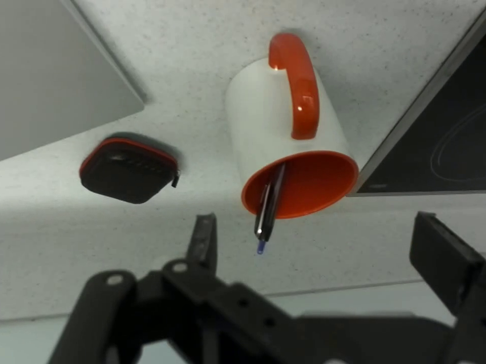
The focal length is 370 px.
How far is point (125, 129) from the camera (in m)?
0.321
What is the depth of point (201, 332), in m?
0.099
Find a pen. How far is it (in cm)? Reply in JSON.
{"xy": [271, 202], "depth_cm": 27.2}
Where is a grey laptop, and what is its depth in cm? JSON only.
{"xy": [7, 86], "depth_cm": 24.5}
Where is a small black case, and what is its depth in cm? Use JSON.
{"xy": [129, 174], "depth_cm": 32.5}
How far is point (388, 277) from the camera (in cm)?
47.6
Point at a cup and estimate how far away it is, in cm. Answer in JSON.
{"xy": [263, 121], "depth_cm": 24.6}
